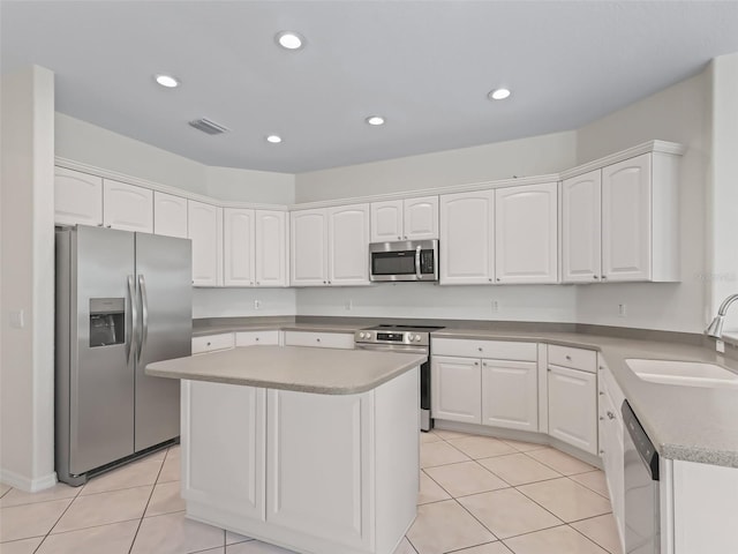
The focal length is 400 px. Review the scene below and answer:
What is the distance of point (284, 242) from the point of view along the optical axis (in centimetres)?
457

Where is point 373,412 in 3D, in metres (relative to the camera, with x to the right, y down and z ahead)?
(0.02, 0.59, 1.76)

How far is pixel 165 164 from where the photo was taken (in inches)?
162

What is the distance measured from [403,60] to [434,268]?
6.17ft

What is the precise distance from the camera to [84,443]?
263 centimetres

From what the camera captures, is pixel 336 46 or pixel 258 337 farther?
pixel 258 337

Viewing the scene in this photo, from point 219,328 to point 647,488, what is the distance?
146 inches

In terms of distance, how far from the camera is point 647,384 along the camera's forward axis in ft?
5.27

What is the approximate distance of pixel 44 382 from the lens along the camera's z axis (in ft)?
8.45

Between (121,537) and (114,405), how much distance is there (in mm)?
1016

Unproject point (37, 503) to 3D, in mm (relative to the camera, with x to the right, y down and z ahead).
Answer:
(-1958, 1338, 2379)

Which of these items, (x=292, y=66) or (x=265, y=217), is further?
(x=265, y=217)

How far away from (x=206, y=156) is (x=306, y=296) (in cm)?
189

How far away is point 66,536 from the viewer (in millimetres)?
2057

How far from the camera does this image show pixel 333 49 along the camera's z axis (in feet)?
7.68

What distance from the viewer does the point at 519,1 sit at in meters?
1.96

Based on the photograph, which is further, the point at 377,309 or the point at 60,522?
the point at 377,309

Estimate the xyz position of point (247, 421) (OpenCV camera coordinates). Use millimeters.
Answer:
(-597, 710, 1978)

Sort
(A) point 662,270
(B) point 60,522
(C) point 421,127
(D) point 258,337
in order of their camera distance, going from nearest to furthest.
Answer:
(B) point 60,522
(A) point 662,270
(C) point 421,127
(D) point 258,337

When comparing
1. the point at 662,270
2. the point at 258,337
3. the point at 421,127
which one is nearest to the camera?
the point at 662,270

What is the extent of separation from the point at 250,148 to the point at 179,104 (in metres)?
1.03

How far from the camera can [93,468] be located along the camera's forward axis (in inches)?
105

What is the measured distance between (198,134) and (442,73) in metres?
2.23
